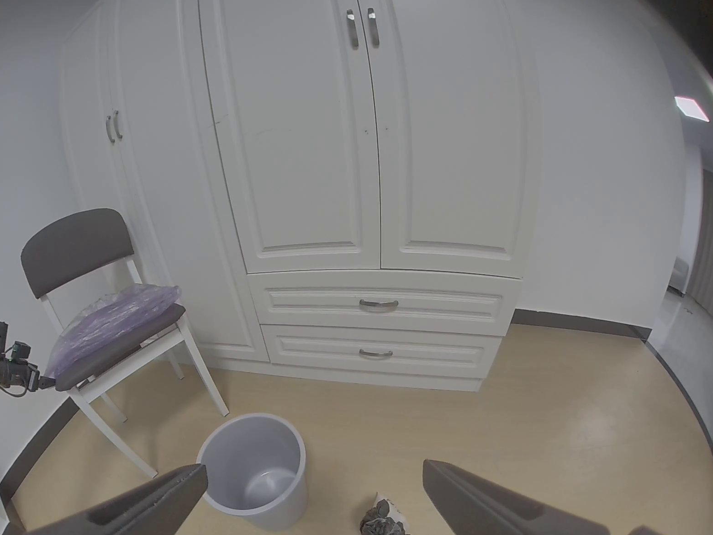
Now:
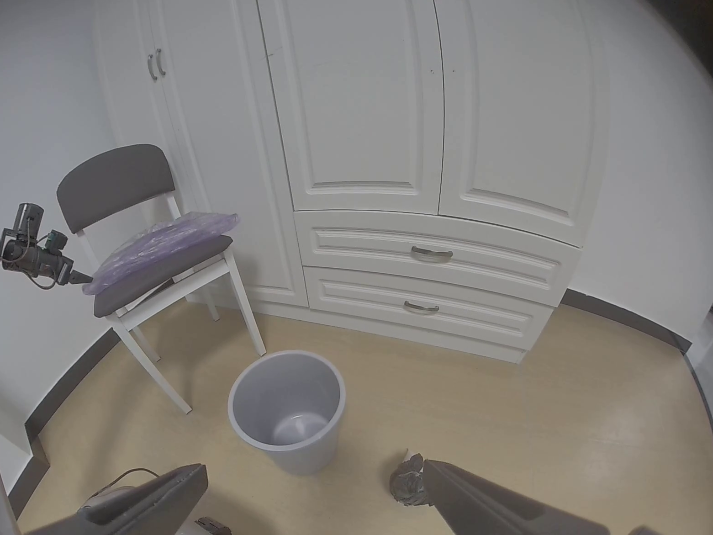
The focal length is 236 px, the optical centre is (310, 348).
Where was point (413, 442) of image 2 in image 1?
[382, 485]
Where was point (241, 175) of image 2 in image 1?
[195, 240]
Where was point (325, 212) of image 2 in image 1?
[276, 274]
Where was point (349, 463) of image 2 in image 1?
[321, 513]
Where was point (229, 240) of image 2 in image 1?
[182, 309]
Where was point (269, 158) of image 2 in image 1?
[220, 224]
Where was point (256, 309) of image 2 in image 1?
[218, 368]
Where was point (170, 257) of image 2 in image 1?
[129, 329]
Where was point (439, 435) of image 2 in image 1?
[406, 474]
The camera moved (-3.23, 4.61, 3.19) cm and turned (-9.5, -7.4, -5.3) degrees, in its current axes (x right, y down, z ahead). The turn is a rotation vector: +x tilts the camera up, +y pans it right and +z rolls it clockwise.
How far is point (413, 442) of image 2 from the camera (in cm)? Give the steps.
Same point in image 1: (382, 485)
Lens distortion: too large to triangulate
Depth ≈ 56.3 cm
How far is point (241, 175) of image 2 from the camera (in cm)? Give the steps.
Same point in image 1: (195, 240)
Lens distortion: too large to triangulate
Depth ≈ 60.8 cm
